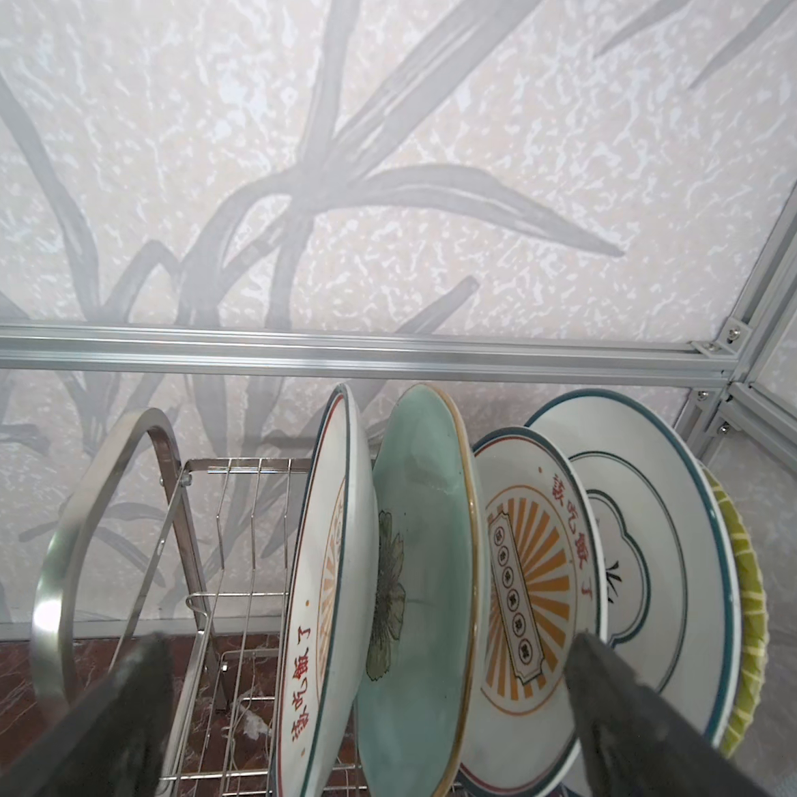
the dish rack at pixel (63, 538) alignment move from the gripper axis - left by 139 millimeters and down by 61 millimeters
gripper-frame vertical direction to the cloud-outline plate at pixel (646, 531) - down
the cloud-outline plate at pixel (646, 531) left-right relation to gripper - right
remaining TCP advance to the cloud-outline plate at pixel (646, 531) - 118 millimeters
